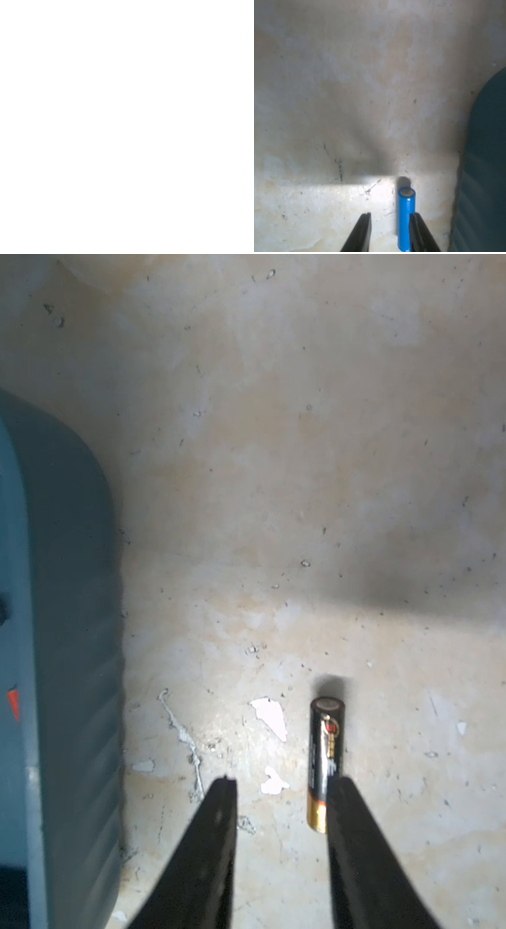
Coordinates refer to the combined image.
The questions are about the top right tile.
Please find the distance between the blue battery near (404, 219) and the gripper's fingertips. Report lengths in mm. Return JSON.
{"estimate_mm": 22}

